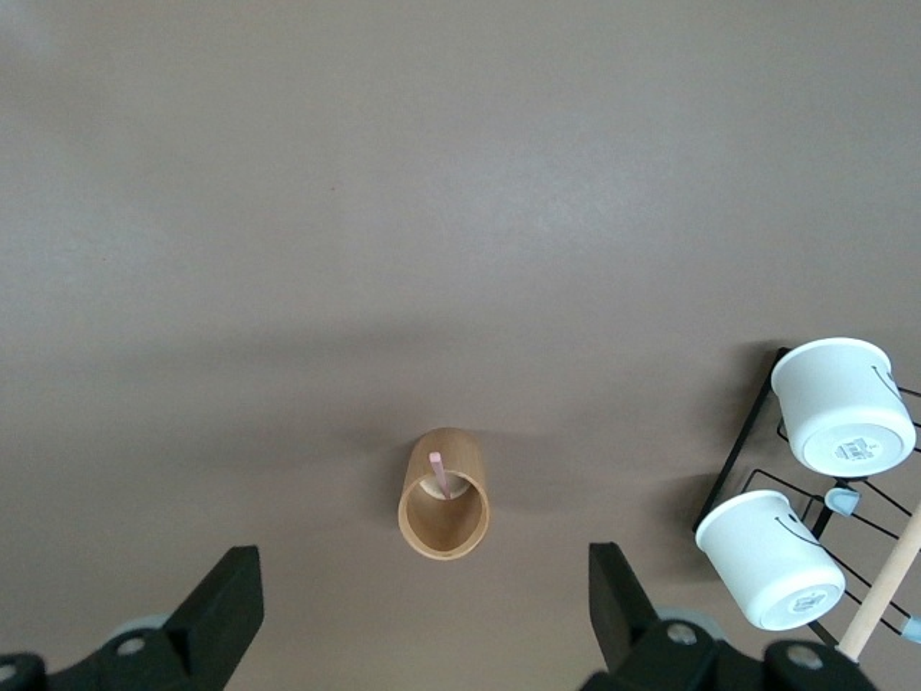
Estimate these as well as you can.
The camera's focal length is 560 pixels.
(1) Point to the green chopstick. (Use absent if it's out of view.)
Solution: absent
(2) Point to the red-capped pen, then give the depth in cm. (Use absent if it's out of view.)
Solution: absent
